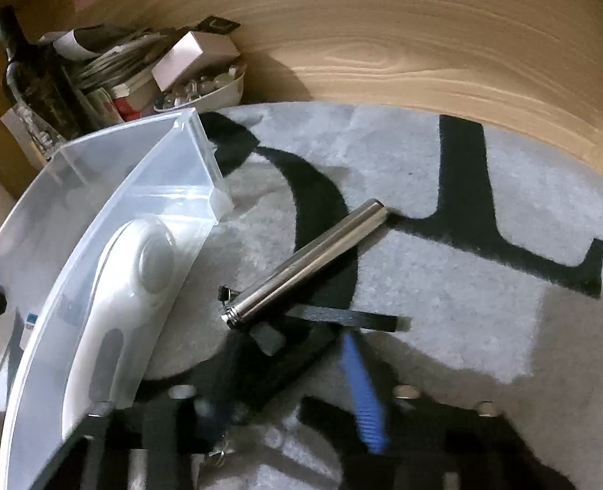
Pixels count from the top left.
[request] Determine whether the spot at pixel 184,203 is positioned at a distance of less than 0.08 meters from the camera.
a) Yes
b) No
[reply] b
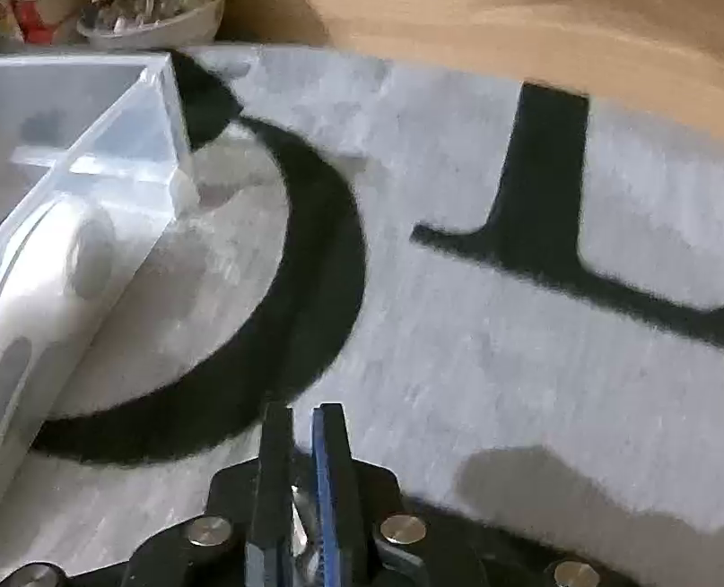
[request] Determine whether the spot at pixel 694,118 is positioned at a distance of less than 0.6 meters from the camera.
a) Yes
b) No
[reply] a
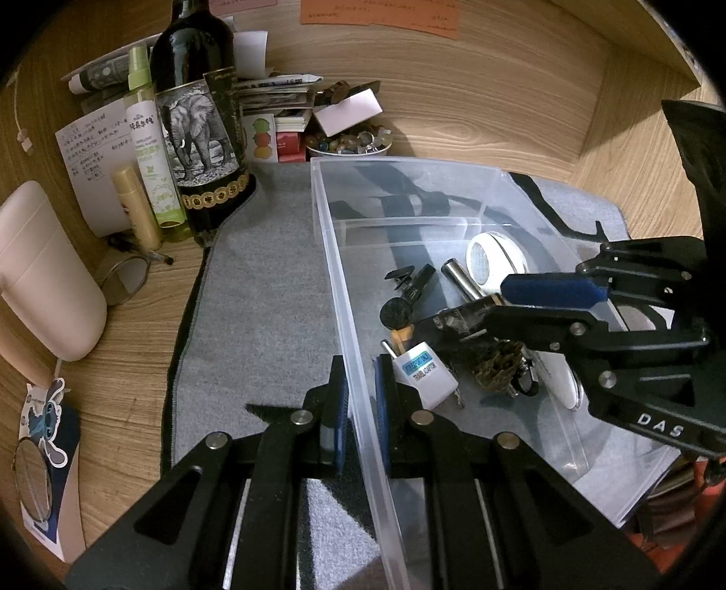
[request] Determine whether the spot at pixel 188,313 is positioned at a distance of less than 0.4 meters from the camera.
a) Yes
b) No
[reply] a
